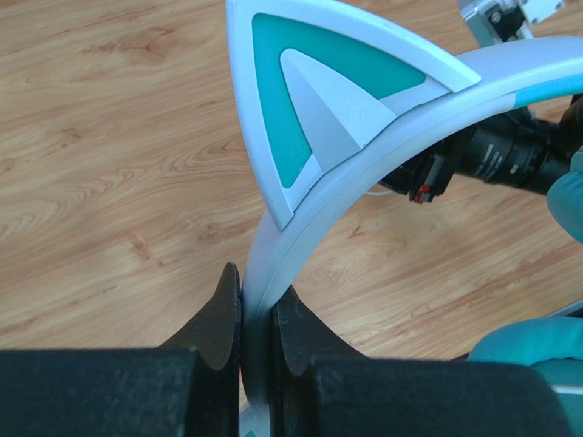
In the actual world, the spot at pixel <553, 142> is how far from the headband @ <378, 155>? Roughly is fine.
0.27 m
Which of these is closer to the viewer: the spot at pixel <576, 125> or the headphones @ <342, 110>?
the headphones @ <342, 110>
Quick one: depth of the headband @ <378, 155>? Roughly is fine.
0.09 m
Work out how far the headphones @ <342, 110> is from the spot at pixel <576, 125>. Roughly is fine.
0.25 m
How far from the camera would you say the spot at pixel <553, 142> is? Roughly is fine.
0.30 m
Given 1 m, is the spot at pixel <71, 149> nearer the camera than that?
yes
